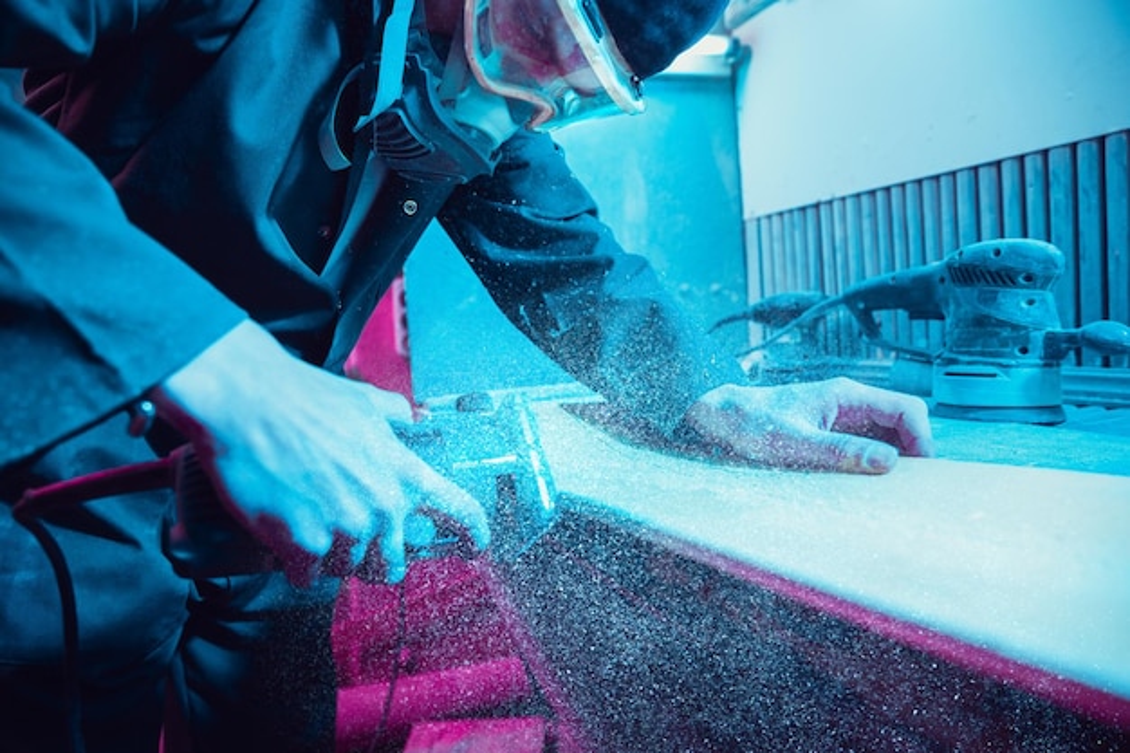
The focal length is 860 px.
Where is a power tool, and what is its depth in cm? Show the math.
Location: (437, 437)
Edge pixels: (20, 513), (546, 470)
Size in the image = sqrt((546 - 20)^2 + (513 - 470)^2) = 528 px
Real size ≈ 34.0 cm
Depth = focal length * real size / size in the image = 860 * 34.0 / 528 = 55.4 cm
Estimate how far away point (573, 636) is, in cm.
75.1
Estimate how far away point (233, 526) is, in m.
0.404
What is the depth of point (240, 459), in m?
0.395
